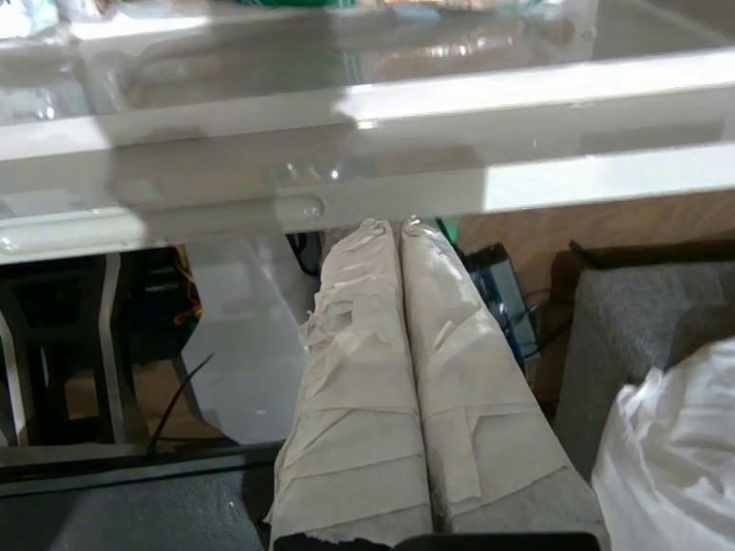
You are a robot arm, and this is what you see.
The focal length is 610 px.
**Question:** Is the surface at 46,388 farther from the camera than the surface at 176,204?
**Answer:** yep

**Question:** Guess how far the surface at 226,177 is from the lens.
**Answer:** roughly 22.0cm

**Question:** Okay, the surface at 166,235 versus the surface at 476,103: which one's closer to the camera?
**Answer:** the surface at 166,235

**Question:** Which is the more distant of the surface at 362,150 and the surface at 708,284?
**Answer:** the surface at 708,284

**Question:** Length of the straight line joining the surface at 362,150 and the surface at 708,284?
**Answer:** roughly 73.9cm

